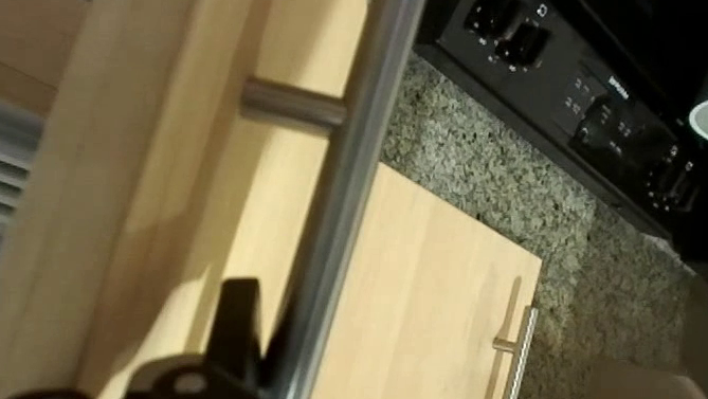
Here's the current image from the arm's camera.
Say whether the spot at [604, 234] sits closer to the lens than the spot at [600, 58] does. Yes or no? no
Is the camera more than 90 centimetres away from the spot at [649, 3]? Yes or no? yes
What's the range from the camera to the spot at [500, 84] in cm? Round it. Say it as you would aloud. ninety-nine centimetres
Camera distance of the spot at [621, 347] in cm? Round it. Say it as you would aloud. one hundred forty-one centimetres
